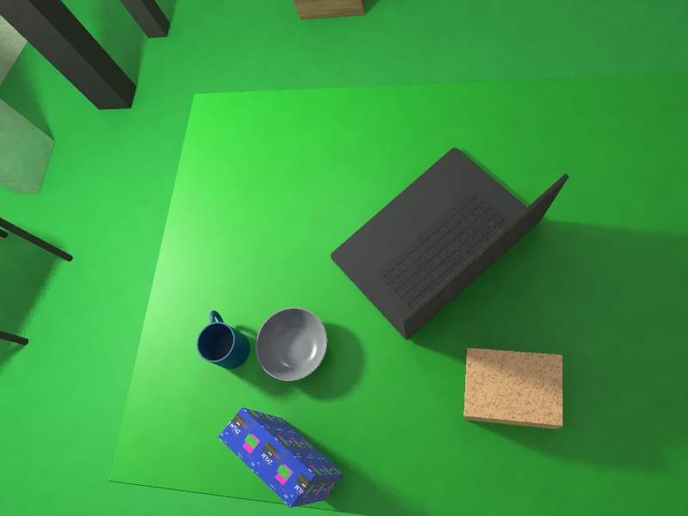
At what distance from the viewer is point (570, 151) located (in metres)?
1.171

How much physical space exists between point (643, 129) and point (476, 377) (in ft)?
2.054

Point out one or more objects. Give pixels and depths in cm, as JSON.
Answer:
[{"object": "box", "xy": [280, 457], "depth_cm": 87.5}, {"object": "bowl", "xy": [291, 344], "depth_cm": 115.1}, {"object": "laptop", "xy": [436, 240], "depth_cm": 115.2}, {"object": "mug", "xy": [221, 343], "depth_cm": 118.3}]

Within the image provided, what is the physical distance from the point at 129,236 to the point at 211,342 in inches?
56.08

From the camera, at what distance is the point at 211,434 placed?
44.30 inches

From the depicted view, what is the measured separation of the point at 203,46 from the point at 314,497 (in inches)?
91.06

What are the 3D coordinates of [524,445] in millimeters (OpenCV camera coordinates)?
(317, 329, 1002)

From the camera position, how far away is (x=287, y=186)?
4.214ft

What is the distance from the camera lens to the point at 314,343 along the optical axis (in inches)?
44.90

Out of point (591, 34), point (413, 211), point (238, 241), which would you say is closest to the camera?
point (413, 211)

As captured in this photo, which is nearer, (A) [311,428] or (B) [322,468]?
(B) [322,468]

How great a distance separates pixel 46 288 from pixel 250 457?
1.891 m

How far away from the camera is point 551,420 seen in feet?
3.064

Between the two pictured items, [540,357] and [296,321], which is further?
[296,321]

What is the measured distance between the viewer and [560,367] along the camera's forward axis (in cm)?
95.9

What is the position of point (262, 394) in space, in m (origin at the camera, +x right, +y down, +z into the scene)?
(-0.161, 0.271, 1.132)

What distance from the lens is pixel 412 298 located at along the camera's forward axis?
44.19 inches

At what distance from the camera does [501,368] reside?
978mm
